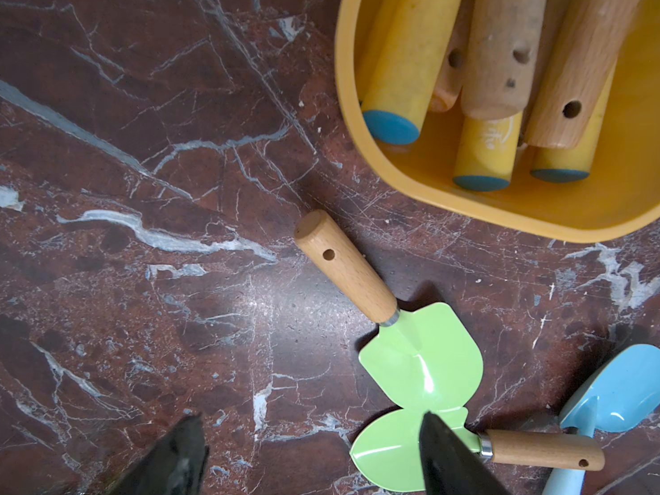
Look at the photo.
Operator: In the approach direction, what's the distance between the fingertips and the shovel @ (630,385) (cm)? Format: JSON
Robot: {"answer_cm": 10.3}
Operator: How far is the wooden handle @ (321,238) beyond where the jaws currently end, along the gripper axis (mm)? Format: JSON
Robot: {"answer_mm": 77}
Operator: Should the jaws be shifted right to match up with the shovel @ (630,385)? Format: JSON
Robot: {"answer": true}
